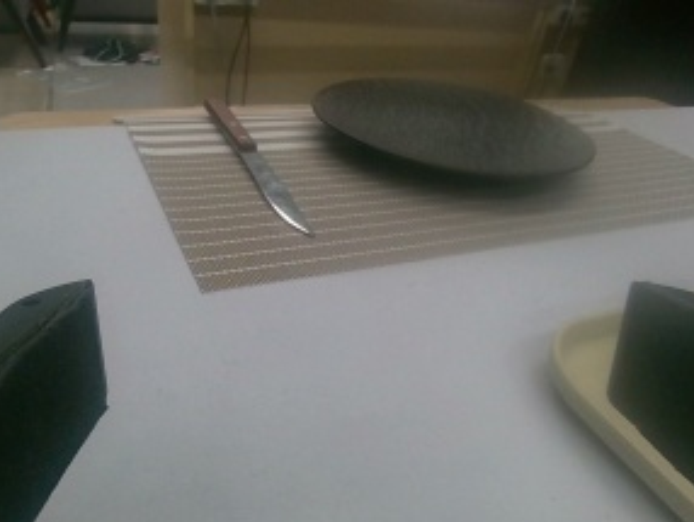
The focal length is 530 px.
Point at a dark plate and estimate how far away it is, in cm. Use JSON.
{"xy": [467, 129], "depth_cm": 42.2}
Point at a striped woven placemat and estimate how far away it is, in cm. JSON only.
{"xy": [391, 212], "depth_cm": 31.1}
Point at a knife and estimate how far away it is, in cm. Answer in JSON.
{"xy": [272, 188], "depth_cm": 31.8}
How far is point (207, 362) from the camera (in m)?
0.198
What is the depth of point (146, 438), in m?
0.169
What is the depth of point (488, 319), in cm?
23.7
